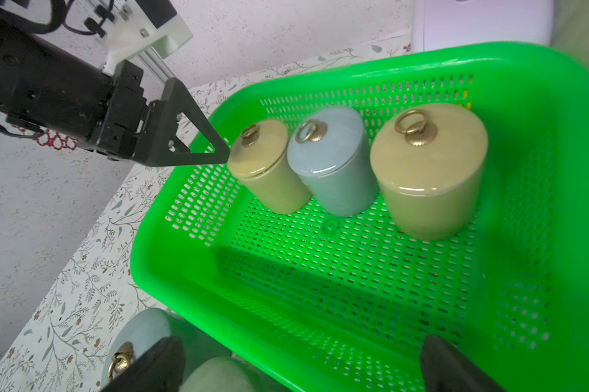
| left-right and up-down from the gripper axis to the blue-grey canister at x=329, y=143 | 2.3 cm right, 3.1 cm up |
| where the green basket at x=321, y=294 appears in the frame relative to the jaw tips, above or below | above |
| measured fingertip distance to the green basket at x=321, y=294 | 18.1 cm |
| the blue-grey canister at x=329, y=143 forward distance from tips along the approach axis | 17.3 cm |
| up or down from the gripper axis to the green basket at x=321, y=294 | down |
